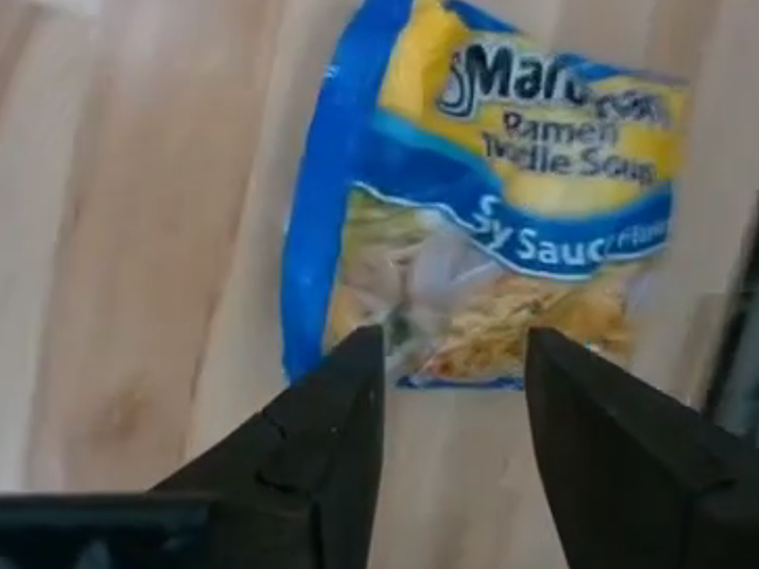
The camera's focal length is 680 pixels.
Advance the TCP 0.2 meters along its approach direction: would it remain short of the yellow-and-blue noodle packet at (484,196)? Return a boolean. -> False
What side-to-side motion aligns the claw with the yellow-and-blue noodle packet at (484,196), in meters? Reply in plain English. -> 0.014 meters to the right.
